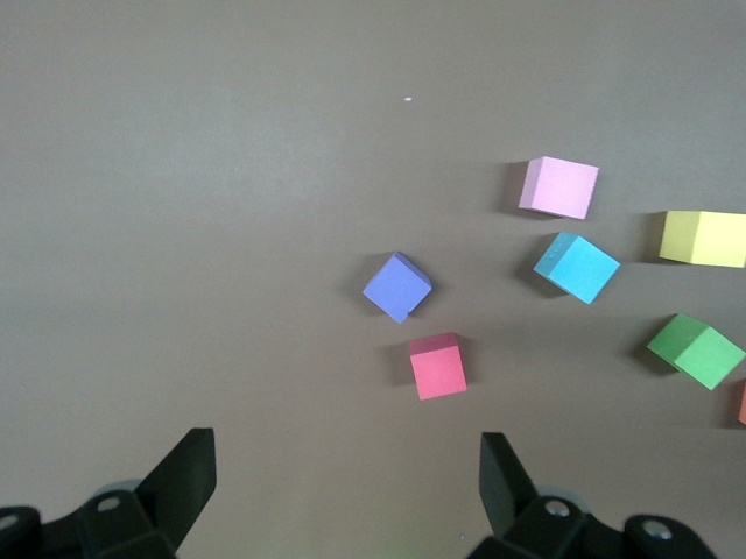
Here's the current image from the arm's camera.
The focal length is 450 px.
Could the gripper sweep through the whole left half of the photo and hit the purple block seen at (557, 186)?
No.
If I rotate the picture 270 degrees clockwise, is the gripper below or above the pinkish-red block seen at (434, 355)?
Below.
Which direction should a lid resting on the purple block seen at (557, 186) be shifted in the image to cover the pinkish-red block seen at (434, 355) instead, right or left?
Left.
